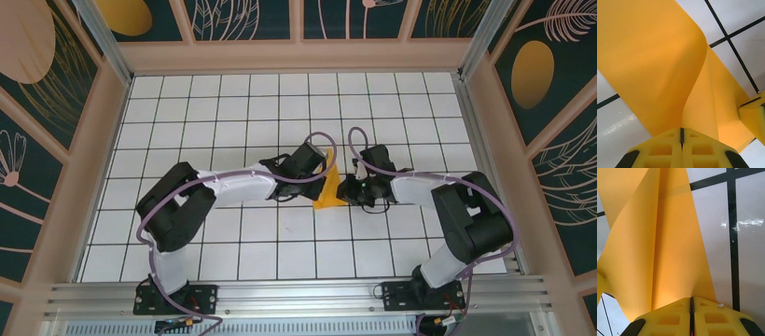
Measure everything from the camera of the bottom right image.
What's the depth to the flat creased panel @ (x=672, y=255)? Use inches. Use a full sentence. Measured from the camera, the flat creased panel @ (x=672, y=255) is 3.7 in away.
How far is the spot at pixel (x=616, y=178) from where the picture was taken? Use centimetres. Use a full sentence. The estimated depth of the spot at pixel (x=616, y=178) from the camera is 11.5 cm.
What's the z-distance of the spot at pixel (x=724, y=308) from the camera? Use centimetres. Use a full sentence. The spot at pixel (x=724, y=308) sits 7.0 cm from the camera.
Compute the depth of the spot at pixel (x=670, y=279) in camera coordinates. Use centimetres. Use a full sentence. Relative to the camera, the spot at pixel (x=670, y=279) sits at a depth of 10.2 cm.
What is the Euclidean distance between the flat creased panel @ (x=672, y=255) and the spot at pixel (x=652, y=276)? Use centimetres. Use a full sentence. Going straight from the flat creased panel @ (x=672, y=255) to the spot at pixel (x=652, y=276) covers 2.7 cm.
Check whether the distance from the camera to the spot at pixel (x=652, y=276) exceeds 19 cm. no
